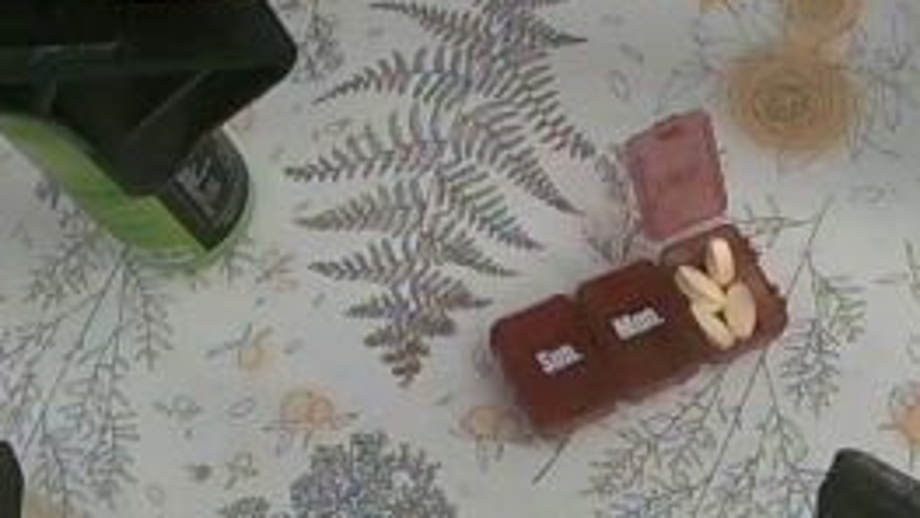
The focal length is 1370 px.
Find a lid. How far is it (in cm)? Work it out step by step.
Location: (673, 155)
Opposite edges: (633, 187), (718, 167)
Apparent span = √((718 - 633)² + (187 - 167)²) = 87 px
Real span ≈ 2.8 cm
Distance from the camera = focal length · real span / apparent span = 1370 · 2.8 / 87 = 44.1 cm
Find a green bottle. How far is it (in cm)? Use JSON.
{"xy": [190, 225], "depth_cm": 42.6}
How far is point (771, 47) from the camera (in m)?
0.474
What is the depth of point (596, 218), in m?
0.455
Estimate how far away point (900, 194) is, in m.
0.449
